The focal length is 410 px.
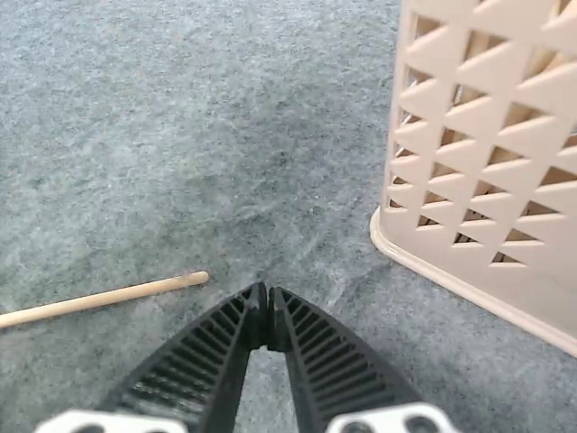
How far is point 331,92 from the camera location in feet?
0.849

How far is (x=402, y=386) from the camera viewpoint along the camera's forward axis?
0.087 metres

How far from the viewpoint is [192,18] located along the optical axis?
1.063ft

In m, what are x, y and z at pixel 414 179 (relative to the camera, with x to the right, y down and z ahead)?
(0.048, -0.013, 0.153)

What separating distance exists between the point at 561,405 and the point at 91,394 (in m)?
0.185

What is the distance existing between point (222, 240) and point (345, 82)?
13.3 centimetres

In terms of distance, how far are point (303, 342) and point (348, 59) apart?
221mm

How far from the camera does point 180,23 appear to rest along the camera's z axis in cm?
32.2

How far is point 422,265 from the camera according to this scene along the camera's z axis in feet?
0.603

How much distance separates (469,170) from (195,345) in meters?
0.099

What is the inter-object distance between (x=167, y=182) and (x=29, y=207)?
7.9cm

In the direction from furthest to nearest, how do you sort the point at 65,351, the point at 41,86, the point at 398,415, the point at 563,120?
1. the point at 41,86
2. the point at 65,351
3. the point at 563,120
4. the point at 398,415

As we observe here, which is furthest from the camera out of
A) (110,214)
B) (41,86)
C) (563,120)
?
(41,86)

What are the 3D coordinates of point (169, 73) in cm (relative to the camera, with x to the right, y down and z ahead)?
(-8.0, -9.7, 28.7)

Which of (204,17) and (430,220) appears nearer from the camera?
(430,220)

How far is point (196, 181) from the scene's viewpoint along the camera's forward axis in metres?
0.229

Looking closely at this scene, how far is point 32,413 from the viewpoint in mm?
170

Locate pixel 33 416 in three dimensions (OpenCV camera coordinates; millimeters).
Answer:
(-104, 84, 169)

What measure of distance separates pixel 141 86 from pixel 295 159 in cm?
12.9

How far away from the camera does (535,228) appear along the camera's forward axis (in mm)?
131

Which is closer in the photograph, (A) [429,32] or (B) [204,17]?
(A) [429,32]

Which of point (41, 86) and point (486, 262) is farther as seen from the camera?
point (41, 86)

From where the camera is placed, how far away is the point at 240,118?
254mm
